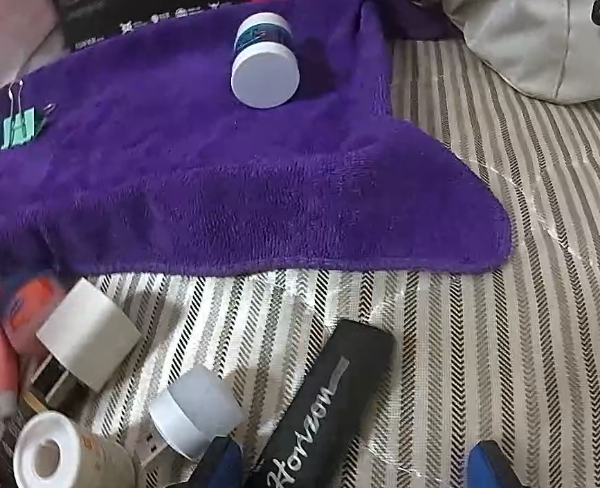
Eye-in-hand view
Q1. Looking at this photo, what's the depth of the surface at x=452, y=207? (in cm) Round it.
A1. 14

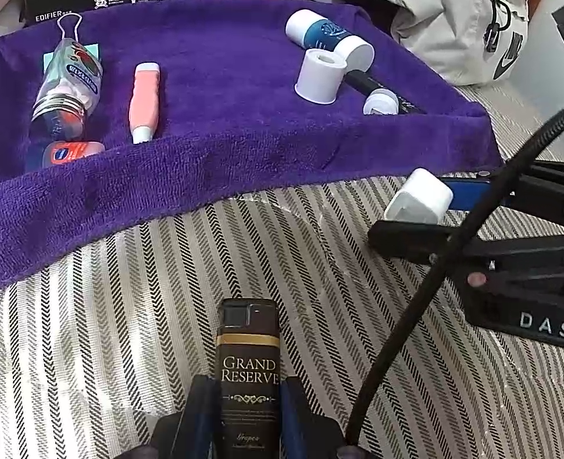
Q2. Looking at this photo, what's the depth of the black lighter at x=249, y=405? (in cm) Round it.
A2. 10

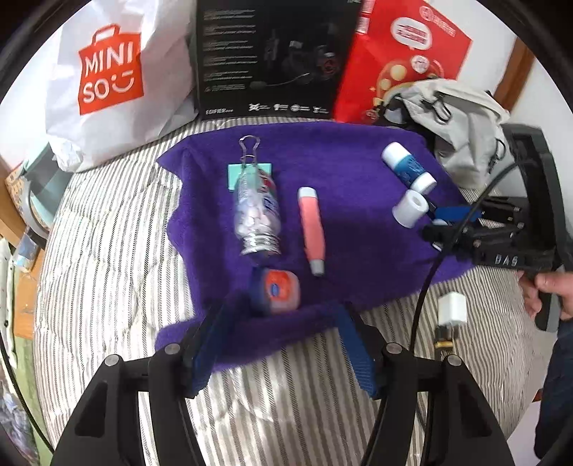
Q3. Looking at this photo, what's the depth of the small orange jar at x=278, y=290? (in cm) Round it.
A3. 15

